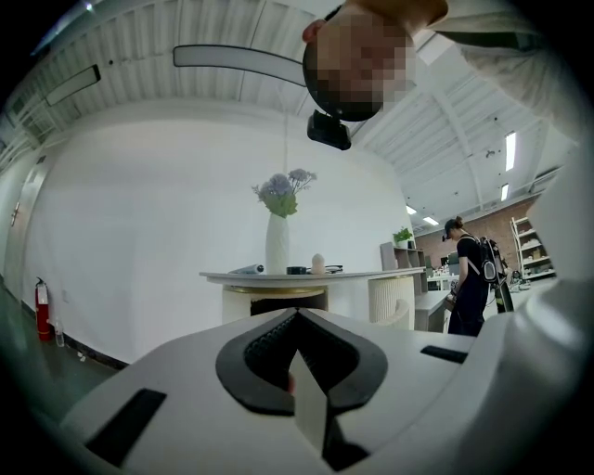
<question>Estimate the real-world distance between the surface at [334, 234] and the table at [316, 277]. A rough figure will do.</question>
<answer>89 cm</answer>
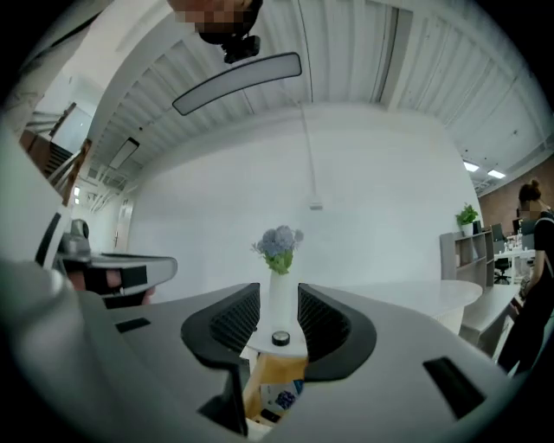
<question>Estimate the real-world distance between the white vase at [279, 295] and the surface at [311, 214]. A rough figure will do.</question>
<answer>66 cm</answer>
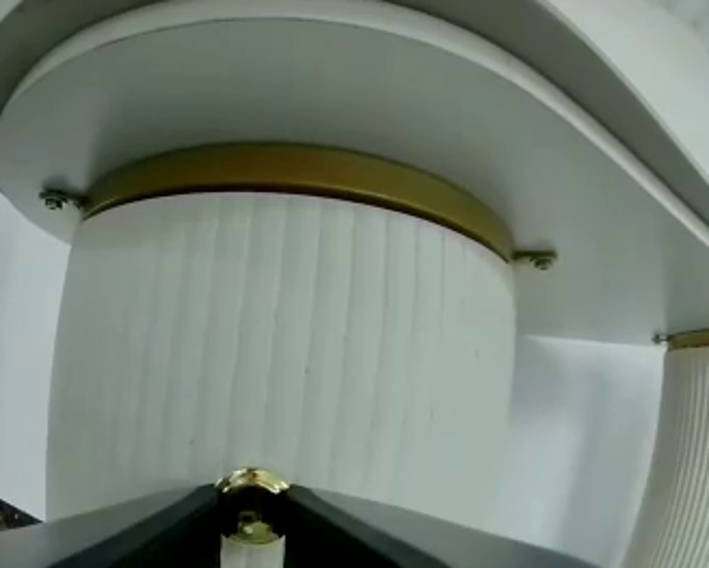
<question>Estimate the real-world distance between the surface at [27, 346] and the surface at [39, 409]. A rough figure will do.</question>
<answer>17 cm</answer>
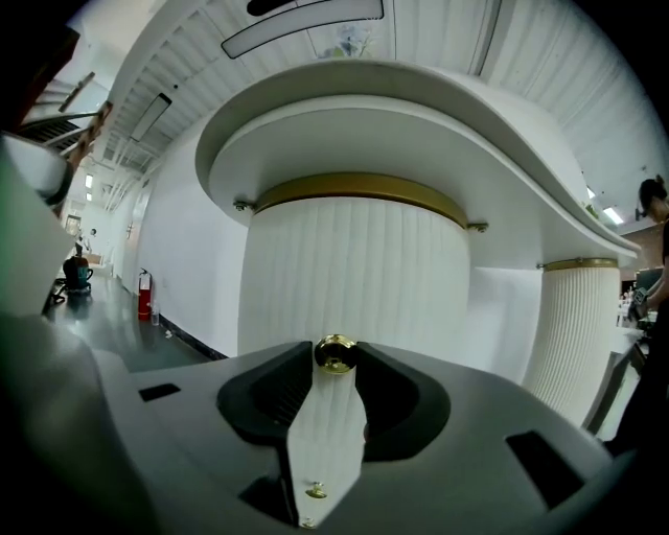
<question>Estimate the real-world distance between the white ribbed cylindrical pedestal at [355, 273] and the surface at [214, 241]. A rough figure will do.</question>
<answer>109 cm</answer>
